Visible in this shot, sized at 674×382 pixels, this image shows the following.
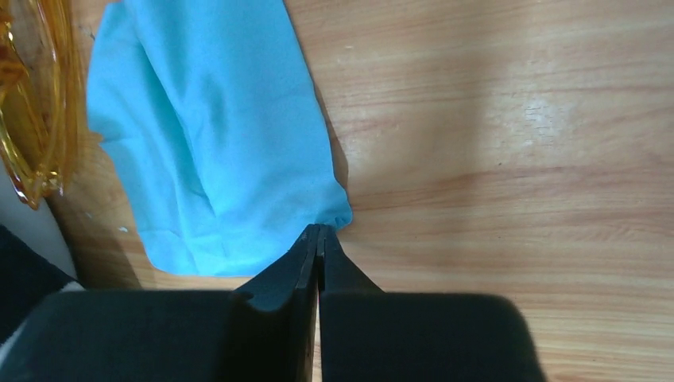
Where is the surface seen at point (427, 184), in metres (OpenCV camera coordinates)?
(0.035, -0.002, 0.129)

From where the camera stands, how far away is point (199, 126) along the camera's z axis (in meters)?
0.148

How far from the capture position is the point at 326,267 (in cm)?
9.5

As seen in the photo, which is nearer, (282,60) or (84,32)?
(282,60)

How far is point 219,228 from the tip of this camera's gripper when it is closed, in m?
0.053

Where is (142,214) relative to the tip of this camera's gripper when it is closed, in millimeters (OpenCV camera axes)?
(-98, -6, 36)

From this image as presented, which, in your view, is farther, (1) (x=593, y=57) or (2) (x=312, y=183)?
(2) (x=312, y=183)

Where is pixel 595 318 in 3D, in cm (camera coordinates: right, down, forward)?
(9.9, 4.9, 12.8)

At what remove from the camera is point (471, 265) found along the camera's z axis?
13.6 centimetres

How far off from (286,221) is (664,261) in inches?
5.44

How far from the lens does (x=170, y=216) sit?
179 mm

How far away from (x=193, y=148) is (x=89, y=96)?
0.185 feet

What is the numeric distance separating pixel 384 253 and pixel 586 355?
0.293ft

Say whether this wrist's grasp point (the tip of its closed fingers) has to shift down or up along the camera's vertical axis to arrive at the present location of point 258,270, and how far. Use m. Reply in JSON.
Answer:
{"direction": "down", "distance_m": 0.022}

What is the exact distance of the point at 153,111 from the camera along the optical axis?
0.494 feet

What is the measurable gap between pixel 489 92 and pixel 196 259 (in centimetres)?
15.8

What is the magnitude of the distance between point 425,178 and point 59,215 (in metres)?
0.229

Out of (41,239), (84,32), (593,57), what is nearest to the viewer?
(593,57)

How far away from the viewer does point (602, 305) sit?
0.125 m

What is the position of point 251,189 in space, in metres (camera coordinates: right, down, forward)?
(-0.037, 0.000, 0.152)

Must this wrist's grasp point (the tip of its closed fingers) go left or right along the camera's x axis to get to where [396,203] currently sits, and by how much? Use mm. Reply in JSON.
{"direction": "right", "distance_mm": 31}

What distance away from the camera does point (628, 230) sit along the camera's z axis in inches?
4.43

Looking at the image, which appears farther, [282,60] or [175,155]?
[175,155]

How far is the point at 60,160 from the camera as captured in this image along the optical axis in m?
0.175

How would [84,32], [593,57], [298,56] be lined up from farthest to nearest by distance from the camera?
[84,32]
[298,56]
[593,57]

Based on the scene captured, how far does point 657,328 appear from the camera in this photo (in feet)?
0.401
